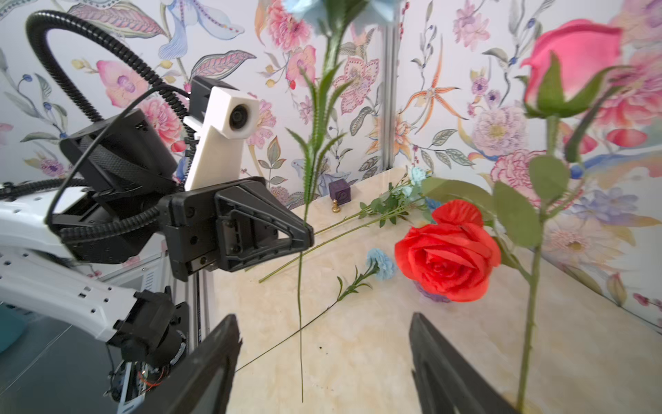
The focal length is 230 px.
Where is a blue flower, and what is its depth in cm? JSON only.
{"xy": [378, 256], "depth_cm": 51.7}
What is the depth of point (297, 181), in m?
0.81
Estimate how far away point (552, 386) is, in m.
0.36
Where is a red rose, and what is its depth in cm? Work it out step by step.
Location: (447, 255)
Endpoints: (420, 283), (486, 232)
Size in the image = sqrt((486 - 420)**2 + (283 - 232)**2) = 83 px
Actual size ~ 7.1 cm
Distance from the camera = focal length * actual size / size in the image = 230 * 7.1 / 83 = 19.7 cm
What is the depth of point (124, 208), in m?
0.20
